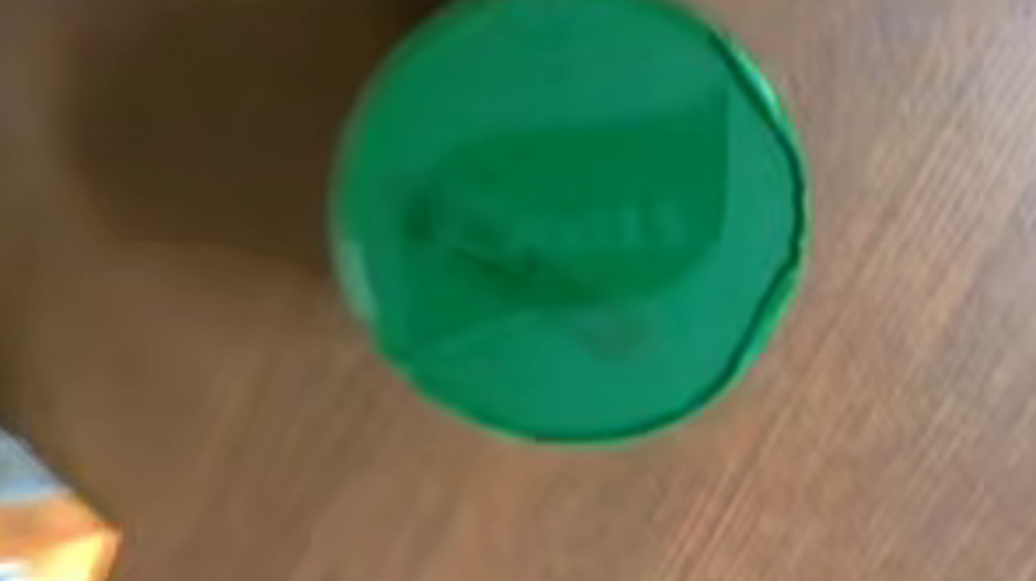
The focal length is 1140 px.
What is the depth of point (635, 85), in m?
0.151
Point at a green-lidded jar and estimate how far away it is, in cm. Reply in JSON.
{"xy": [565, 208], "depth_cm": 15.7}
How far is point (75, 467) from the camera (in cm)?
26.2
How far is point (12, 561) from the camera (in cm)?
23.9
